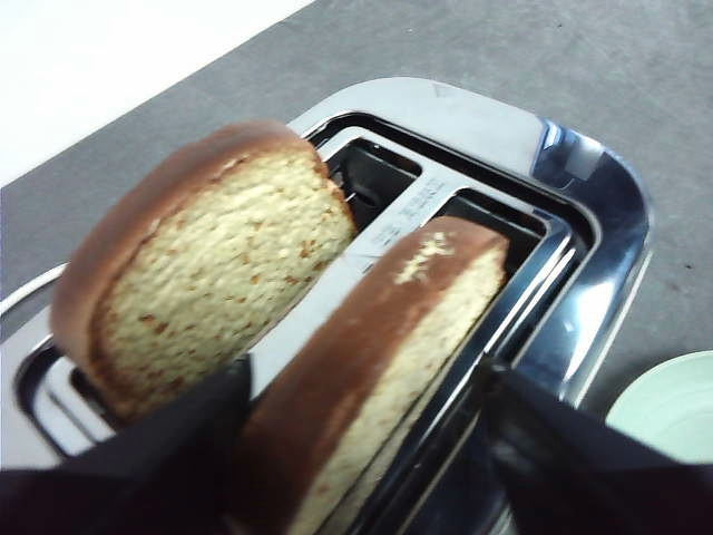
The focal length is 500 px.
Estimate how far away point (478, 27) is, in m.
0.609
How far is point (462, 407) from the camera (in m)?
0.146
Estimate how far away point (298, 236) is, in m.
0.182
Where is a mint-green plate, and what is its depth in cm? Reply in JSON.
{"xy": [664, 409], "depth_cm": 31.1}
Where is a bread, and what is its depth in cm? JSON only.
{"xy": [212, 245], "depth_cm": 16.1}
